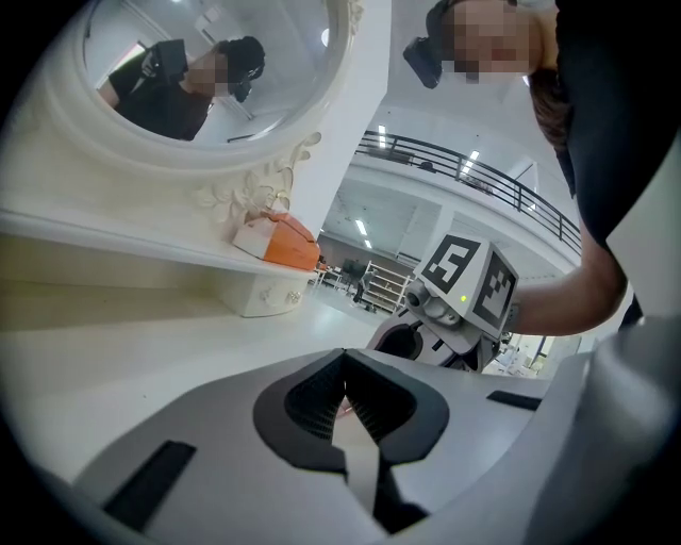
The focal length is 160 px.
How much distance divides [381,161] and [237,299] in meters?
3.02

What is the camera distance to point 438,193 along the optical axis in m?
2.20

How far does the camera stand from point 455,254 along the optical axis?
0.12 metres

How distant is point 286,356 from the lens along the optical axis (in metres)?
0.18

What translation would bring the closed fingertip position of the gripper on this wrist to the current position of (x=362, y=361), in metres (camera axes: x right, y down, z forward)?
(0.004, -0.001, -0.023)

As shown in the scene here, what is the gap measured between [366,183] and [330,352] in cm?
295.6

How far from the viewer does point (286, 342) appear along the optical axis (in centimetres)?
20.8

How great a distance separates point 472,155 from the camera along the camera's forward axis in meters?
2.26

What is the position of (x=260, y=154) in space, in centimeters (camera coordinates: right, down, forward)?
(-14.2, -20.5, 22.7)

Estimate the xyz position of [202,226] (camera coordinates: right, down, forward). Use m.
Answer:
(-0.217, -0.071, 0.200)

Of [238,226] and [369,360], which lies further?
[238,226]

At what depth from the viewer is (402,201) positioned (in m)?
2.78

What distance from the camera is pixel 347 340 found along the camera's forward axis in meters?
0.29

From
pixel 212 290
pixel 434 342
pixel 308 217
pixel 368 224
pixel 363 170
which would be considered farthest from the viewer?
pixel 368 224

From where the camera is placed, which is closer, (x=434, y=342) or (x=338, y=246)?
(x=434, y=342)

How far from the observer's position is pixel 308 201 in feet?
1.47

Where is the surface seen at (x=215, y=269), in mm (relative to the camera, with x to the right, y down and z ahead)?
(-214, -3, 233)

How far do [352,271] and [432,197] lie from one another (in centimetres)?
239.5

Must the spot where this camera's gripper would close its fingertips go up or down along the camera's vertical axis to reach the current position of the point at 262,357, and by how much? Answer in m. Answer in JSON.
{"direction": "down", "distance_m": 0.042}

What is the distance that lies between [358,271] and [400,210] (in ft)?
5.70

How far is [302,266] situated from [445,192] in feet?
9.34

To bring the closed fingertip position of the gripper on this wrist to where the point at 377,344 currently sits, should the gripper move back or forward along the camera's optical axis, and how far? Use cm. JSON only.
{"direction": "forward", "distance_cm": 6.9}

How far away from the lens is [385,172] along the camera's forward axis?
7.930 ft

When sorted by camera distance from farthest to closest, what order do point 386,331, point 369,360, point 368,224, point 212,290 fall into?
1. point 368,224
2. point 212,290
3. point 386,331
4. point 369,360

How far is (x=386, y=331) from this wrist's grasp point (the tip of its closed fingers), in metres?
0.09

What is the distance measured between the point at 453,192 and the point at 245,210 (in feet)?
9.59

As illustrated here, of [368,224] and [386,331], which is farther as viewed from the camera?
[368,224]
